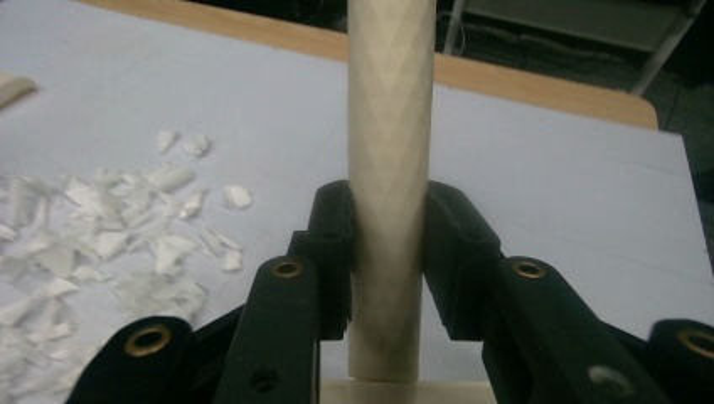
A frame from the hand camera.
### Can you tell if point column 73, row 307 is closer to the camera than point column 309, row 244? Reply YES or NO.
NO

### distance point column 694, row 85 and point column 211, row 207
75.2 inches

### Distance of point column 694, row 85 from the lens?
56.5 inches

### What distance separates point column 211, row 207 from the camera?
10.4 inches

